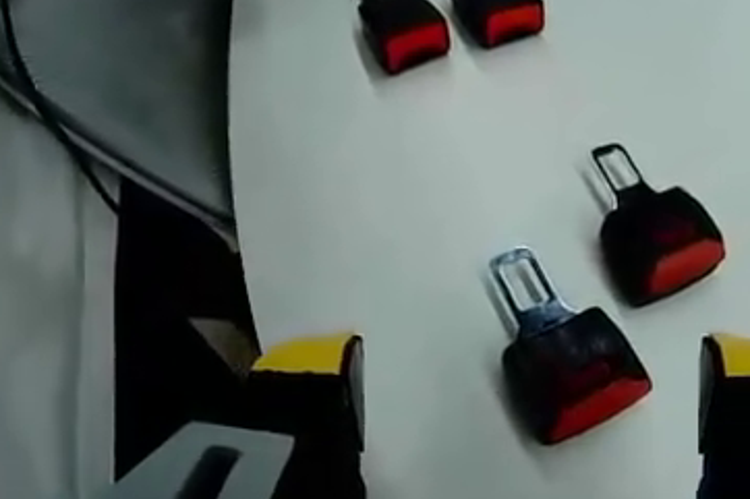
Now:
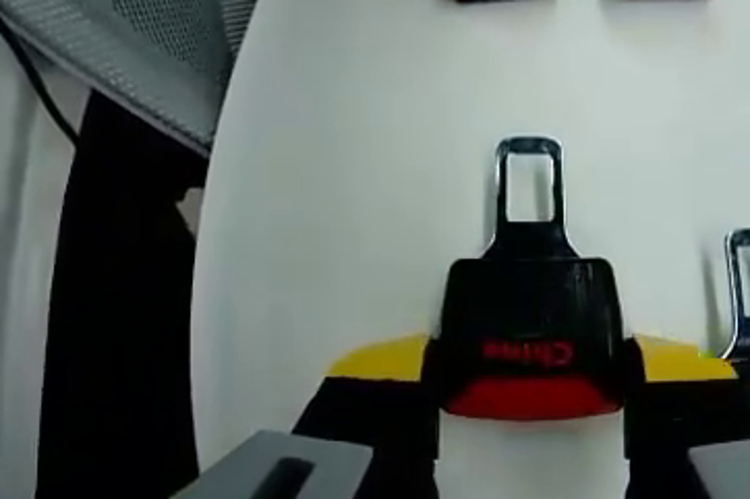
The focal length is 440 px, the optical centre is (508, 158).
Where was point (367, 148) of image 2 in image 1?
[358, 176]
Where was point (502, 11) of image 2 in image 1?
[413, 78]
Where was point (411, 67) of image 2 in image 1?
[367, 124]
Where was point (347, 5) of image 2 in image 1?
[305, 97]
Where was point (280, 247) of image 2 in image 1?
[319, 250]
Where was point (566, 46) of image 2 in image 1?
[461, 88]
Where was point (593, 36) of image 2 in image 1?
[476, 78]
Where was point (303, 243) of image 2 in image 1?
[335, 242]
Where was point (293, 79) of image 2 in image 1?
[286, 151]
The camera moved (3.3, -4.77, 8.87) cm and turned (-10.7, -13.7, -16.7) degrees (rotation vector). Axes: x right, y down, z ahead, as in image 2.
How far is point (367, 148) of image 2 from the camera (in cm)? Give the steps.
Match in image 1: (358, 176)
Lens distortion: small
With the camera's turn undone = (358, 176) rotated by (10.7, 13.7, 16.7) degrees = (479, 68)
Shift in x = 479 - 367 = 112 px
Pixels from centre = 479 - 508 = -29 px
Depth = (focal length * move right - pixels from centre * move ahead) / shift = (440 * 3.3 - (-29) * 8.87) / 112 = (1452 - (-257.23)) / 112 = 1709.23 / 112 = 15.3 cm
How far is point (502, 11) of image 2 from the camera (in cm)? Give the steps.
Match in image 1: (413, 78)
Lens distortion: small
With the camera's turn undone = (413, 78) rotated by (10.7, 13.7, 16.7) degrees = (556, -18)
Shift in x = 556 - 502 = 54 px
Pixels from centre = 556 - 508 = 48 px
Depth = (focal length * move right - pixels from centre * move ahead) / shift = (440 * 3.3 - 48 * 8.87) / 54 = (1452 - 425.76) / 54 = 1026.24 / 54 = 19.0 cm
